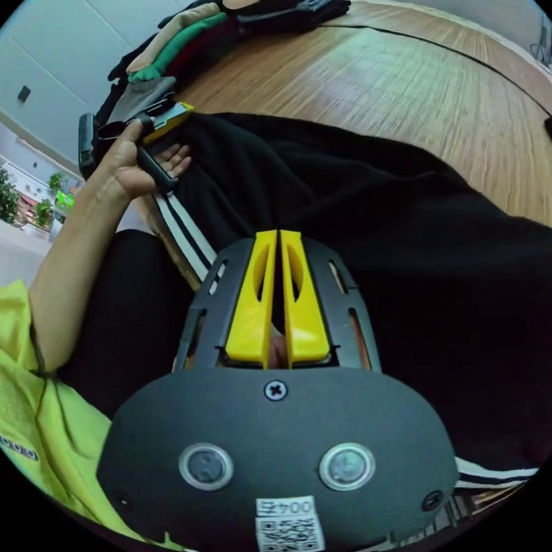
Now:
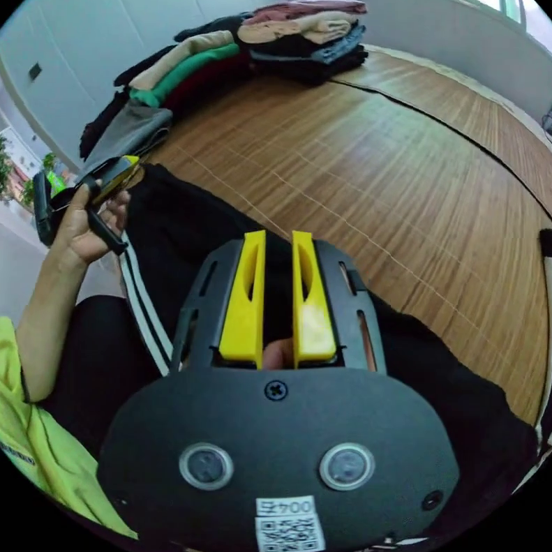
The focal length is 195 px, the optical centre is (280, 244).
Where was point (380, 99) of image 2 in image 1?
[370, 31]
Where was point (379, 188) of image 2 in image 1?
[386, 84]
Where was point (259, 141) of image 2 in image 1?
[265, 75]
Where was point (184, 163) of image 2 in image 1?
[196, 110]
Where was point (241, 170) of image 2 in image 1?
[253, 96]
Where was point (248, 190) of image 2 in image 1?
[265, 106]
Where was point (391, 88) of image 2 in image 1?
[378, 23]
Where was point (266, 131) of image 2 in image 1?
[270, 68]
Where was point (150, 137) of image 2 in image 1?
[159, 100]
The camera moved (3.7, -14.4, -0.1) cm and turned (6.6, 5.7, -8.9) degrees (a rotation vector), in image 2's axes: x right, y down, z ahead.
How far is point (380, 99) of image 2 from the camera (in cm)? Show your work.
Match in image 1: (370, 31)
Lens distortion: too large to triangulate
Depth: about 48.3 cm
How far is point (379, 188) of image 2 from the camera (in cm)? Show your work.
Match in image 1: (386, 84)
Lens distortion: too large to triangulate
Depth: about 33.3 cm
